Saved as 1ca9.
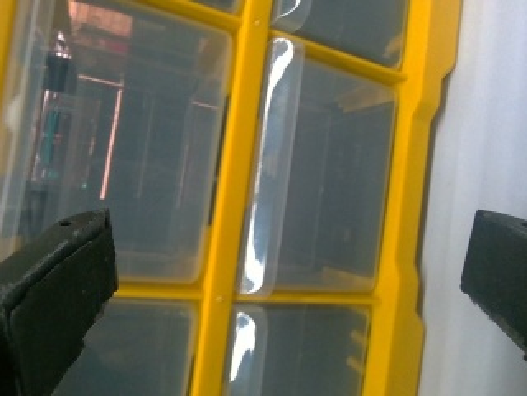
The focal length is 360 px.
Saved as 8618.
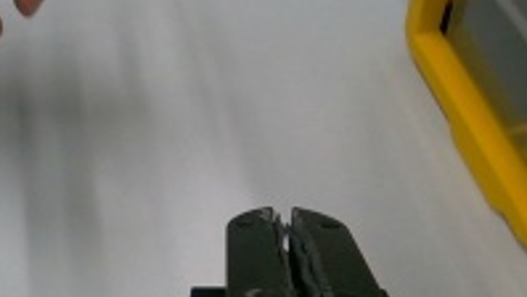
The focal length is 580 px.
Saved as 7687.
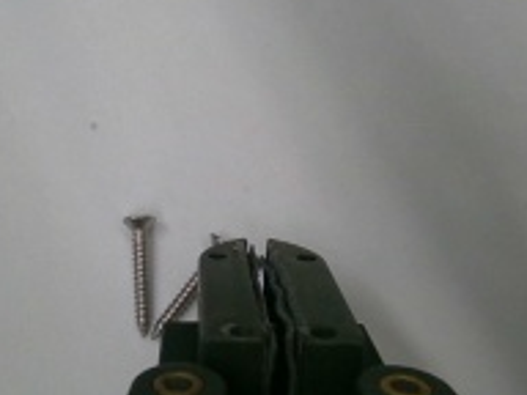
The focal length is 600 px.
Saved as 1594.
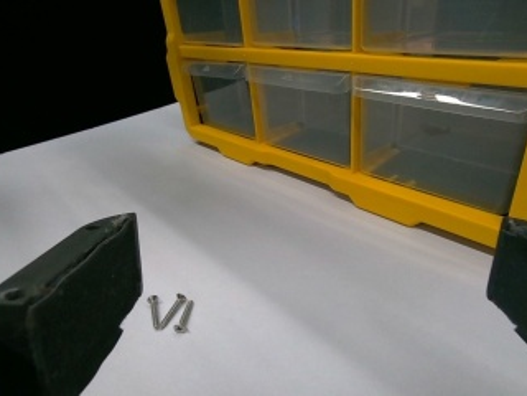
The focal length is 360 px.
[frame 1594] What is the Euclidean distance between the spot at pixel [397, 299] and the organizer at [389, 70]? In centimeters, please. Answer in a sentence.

The straight-line distance between the spot at pixel [397, 299] and the organizer at [389, 70] is 14.6 centimeters.

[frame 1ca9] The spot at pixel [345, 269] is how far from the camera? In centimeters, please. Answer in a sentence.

From the lens, the spot at pixel [345, 269] is about 18.8 centimeters away.

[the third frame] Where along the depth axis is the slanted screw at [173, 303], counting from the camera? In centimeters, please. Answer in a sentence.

The camera depth at the slanted screw at [173, 303] is 11.8 centimeters.

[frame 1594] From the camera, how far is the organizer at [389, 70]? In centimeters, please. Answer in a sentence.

The distance between the lens and the organizer at [389, 70] is 23.1 centimeters.

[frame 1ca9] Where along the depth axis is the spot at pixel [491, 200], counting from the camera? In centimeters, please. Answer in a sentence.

Relative to the camera, the spot at pixel [491, 200] sits at a depth of 16.9 centimeters.

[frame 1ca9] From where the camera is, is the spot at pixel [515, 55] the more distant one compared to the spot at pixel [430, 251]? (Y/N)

N

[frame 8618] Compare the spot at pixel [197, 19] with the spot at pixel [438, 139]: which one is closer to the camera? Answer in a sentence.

Depth-wise, of the spot at pixel [197, 19] and the spot at pixel [438, 139], the nearer is the spot at pixel [438, 139].

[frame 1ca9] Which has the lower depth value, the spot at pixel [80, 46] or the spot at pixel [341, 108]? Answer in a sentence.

Of the spot at pixel [341, 108] and the spot at pixel [80, 46], the one nearer the lens is the spot at pixel [80, 46].

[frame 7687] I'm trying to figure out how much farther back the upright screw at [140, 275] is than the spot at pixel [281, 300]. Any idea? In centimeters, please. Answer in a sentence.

Depth-wise, the upright screw at [140, 275] exceeds the spot at pixel [281, 300] by 3.2 centimeters.

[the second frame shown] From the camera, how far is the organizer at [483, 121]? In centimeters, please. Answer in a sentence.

From the lens, the organizer at [483, 121] is about 31.4 centimeters away.

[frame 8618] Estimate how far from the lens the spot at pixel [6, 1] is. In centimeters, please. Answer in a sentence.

The spot at pixel [6, 1] is at a depth of 42.5 centimeters.

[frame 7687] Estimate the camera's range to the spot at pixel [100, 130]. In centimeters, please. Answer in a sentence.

The distance from the camera to the spot at pixel [100, 130] is 13.3 centimeters.

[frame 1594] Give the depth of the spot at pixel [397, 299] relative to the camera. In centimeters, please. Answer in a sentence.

The distance between the lens and the spot at pixel [397, 299] is 20.7 centimeters.

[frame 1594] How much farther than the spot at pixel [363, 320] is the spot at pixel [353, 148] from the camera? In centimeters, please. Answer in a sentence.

The difference in camera distance, the spot at pixel [353, 148] minus the spot at pixel [363, 320], is 9.3 centimeters.

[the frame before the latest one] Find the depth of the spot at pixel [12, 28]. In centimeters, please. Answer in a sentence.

Looking through the camera, the spot at pixel [12, 28] is about 14.2 centimeters away.

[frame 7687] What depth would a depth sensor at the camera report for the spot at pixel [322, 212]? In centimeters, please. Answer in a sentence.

In camera coordinates, the spot at pixel [322, 212] has a depth of 12.6 centimeters.

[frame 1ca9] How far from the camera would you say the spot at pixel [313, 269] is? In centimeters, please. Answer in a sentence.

Seen from the camera, the spot at pixel [313, 269] lies at a depth of 18.1 centimeters.

